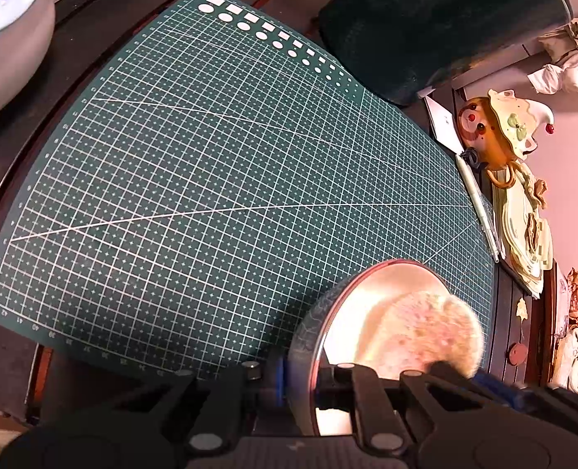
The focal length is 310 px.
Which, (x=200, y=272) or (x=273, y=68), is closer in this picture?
(x=200, y=272)

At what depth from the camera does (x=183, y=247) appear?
0.506 ft

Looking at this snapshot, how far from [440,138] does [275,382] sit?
13.38 inches

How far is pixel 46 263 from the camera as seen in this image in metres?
0.115

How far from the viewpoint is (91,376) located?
0.378 ft

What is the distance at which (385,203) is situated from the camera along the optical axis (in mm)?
242

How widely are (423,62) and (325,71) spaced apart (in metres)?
0.093

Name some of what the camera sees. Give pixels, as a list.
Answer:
- bowl (366,291)

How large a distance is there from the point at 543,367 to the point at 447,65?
30.11 inches

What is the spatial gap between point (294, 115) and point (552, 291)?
819 millimetres

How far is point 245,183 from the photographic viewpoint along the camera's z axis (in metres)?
0.181

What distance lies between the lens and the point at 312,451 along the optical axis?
0.165ft

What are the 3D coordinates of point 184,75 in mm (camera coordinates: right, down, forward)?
(-68, -108, 176)

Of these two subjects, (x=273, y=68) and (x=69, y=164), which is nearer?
(x=69, y=164)

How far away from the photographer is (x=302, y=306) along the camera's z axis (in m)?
0.182

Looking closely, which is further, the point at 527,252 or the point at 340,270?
the point at 527,252

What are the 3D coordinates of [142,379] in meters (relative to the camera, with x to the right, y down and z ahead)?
(-0.074, 0.069, 0.127)

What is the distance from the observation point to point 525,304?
389mm
